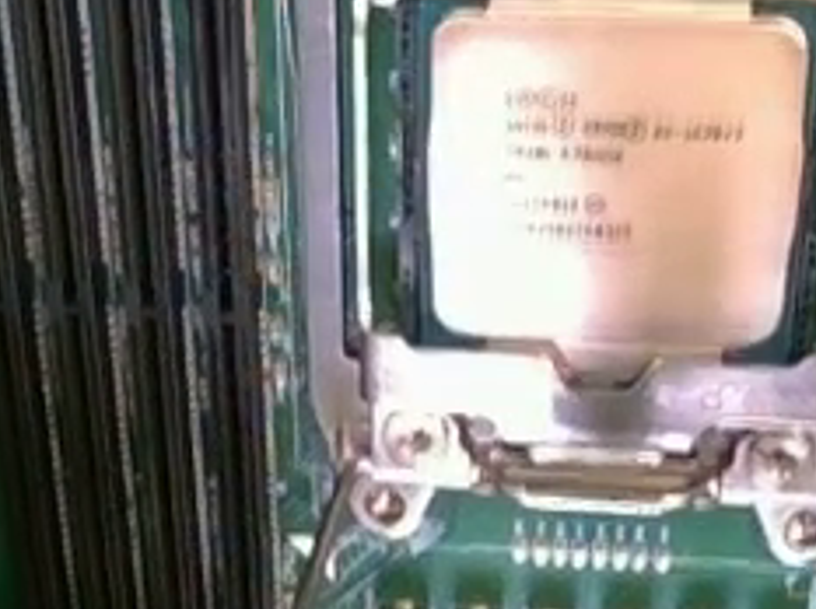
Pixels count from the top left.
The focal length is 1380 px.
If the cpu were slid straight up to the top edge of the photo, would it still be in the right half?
Yes
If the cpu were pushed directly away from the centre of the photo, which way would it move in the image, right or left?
Right
